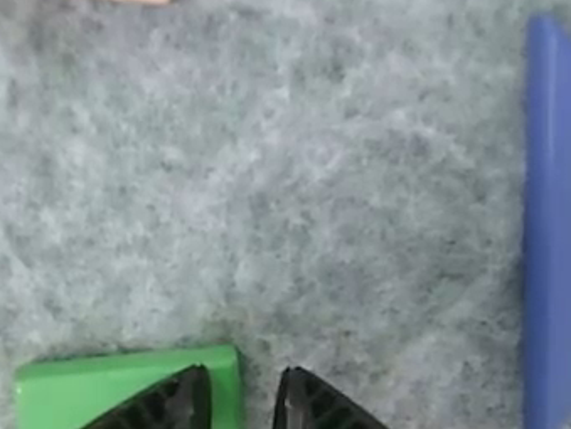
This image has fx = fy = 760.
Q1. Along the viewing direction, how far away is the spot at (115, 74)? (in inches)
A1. 4.5 in

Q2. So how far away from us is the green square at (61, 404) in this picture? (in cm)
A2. 11.8 cm

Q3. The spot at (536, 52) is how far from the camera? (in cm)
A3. 11.5 cm

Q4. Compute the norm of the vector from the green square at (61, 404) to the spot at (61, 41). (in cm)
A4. 5.6 cm

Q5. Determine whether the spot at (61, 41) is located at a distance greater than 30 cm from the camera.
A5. No

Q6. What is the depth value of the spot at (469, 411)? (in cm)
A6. 13.2 cm

